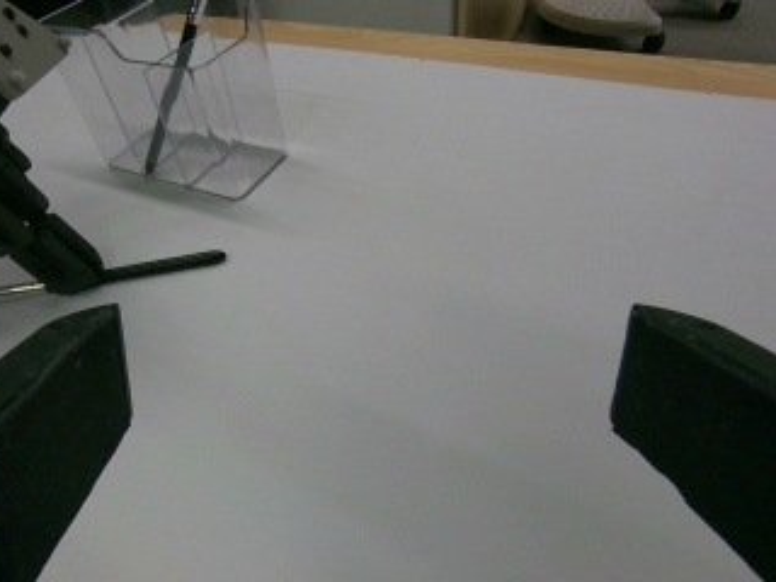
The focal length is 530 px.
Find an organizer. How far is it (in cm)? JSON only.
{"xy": [173, 98], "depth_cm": 29.0}
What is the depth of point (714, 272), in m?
0.240
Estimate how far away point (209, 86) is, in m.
0.280
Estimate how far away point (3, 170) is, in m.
0.256
